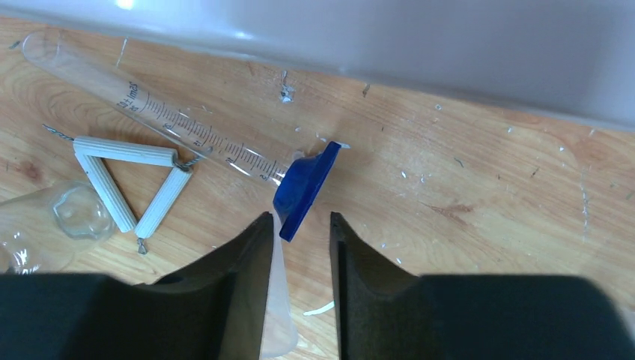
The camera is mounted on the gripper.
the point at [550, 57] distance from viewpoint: 0.154 meters
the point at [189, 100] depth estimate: 0.180 meters
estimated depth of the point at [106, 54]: 0.177 meters
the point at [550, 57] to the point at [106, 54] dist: 0.231 meters
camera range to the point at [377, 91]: 0.169 meters
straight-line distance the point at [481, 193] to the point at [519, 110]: 0.047 meters
